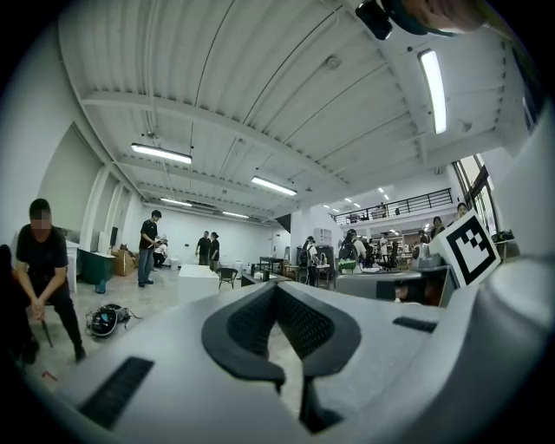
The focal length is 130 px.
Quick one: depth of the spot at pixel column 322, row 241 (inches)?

187.6 inches

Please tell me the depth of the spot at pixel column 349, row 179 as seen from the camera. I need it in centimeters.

297.6 centimeters

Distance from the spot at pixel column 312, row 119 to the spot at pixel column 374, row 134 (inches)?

41.2 inches

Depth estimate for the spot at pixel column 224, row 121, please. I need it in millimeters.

1472 millimeters

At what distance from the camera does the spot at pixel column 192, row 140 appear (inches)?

74.4 inches

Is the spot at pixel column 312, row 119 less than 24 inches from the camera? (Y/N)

N

